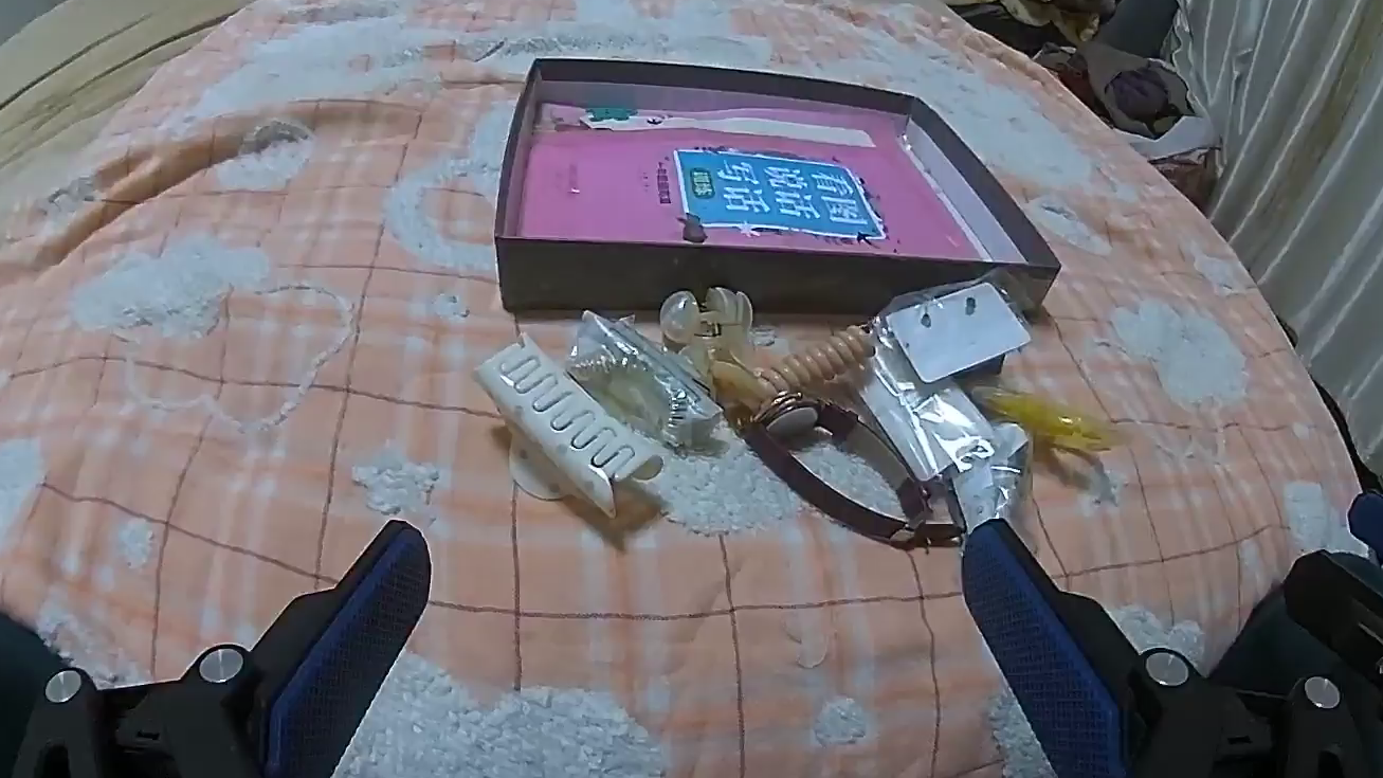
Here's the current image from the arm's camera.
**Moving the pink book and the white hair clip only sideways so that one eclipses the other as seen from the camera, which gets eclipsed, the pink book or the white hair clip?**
the pink book

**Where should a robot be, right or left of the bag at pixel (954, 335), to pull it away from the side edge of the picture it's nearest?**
left

